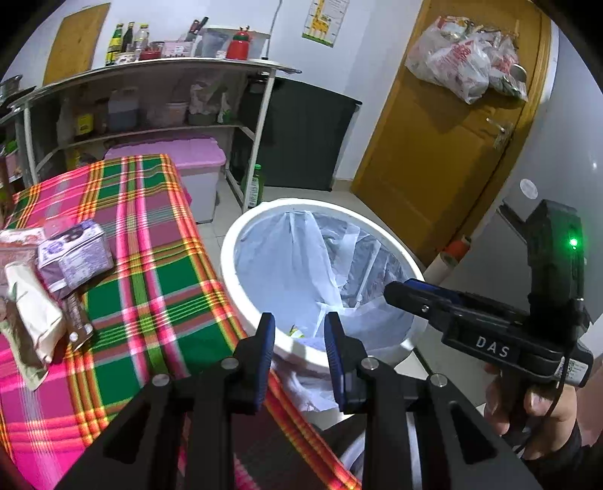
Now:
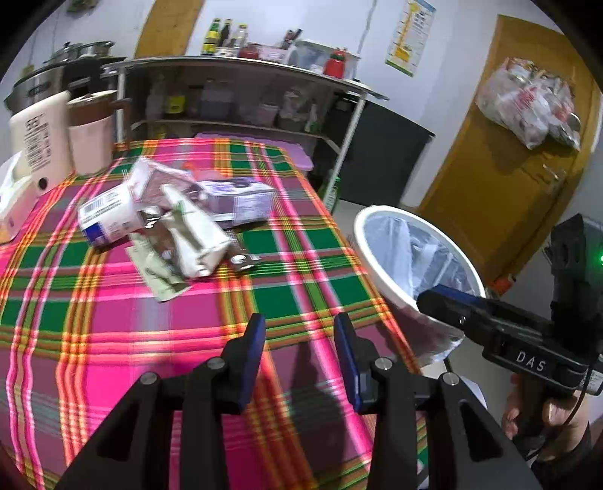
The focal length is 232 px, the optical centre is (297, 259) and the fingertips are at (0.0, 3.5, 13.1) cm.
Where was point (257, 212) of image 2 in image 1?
[88, 267]
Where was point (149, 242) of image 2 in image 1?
[12, 329]
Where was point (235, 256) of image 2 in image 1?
[71, 333]
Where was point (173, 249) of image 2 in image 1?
[22, 338]
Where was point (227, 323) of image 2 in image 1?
[79, 410]
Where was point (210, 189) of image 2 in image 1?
[43, 255]
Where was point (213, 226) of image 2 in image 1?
[47, 303]
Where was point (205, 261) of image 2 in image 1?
[42, 349]
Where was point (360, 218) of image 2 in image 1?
[236, 226]
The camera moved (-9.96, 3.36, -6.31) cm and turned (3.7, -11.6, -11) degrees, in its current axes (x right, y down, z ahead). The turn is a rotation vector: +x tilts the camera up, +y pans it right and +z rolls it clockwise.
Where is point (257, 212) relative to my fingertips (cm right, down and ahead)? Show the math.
In image 1: (88, 267)
Lens distortion: too large to triangulate
Depth by eye: about 22.9 cm
Right of the camera: about -4.1 cm
Down from the camera: about -4.7 cm
From the fingertips = (right, down, depth) - fingertips = (-4.1, -4.7, 22.9) - (0.0, 3.5, 13.1) = (-4.1, -8.2, 9.8) cm
If I closed now, would that point be between the fingertips? no
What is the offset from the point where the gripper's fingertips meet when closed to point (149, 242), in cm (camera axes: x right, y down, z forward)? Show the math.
In image 1: (12, 329)
Lens distortion: too large to triangulate
Depth by eye: about 17.2 cm
Right of the camera: about -13.0 cm
Down from the camera: about -1.5 cm
From the fingertips = (right, down, depth) - fingertips = (-13.0, -1.5, 17.2) - (0.0, 3.5, 13.1) = (-13.0, -5.0, 4.1) cm
If I closed now, would that point be between the fingertips? no
